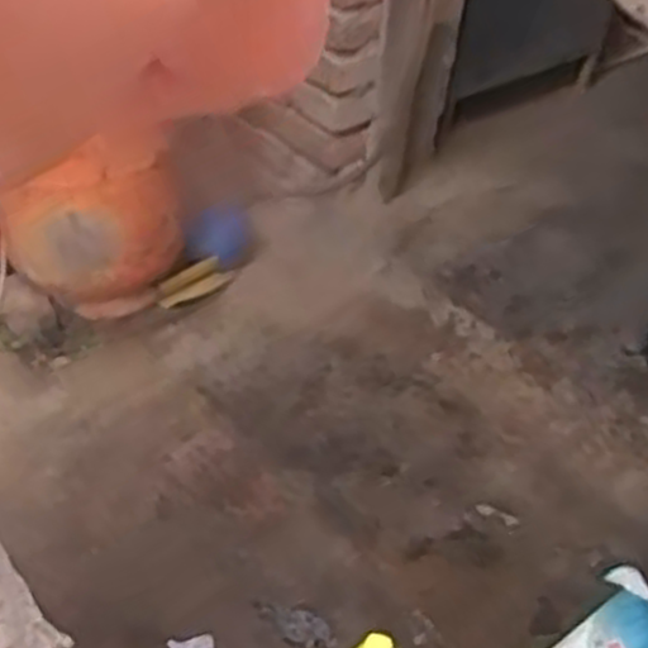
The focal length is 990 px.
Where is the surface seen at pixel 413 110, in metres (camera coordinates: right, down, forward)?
(0.143, -0.350, 1.762)

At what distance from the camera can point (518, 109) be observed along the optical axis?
7.356 ft

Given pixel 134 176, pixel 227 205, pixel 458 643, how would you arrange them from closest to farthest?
pixel 458 643 → pixel 134 176 → pixel 227 205

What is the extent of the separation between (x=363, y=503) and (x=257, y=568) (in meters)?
0.200

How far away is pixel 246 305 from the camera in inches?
66.99

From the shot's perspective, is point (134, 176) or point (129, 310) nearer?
point (134, 176)

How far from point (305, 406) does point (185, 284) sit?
31.0 centimetres

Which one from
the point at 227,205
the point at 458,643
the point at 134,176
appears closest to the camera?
the point at 458,643

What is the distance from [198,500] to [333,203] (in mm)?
687

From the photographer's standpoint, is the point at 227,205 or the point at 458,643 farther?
the point at 227,205

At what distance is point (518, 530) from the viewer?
1367mm

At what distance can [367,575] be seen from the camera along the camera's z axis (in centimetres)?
128.4

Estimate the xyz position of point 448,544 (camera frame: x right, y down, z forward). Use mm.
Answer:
(166, 297, 1338)

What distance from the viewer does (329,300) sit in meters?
1.739

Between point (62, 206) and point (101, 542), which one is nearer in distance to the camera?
point (101, 542)

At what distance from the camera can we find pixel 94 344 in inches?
62.94

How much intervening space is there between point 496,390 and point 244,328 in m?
0.417

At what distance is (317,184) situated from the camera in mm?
1856

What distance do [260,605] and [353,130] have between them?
33.79 inches

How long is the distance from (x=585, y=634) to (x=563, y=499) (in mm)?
525

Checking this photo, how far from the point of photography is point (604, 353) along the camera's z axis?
1511 mm

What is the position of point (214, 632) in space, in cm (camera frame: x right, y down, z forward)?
(-13.4, 38.0, 118.7)

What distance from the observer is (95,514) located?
1.345 meters
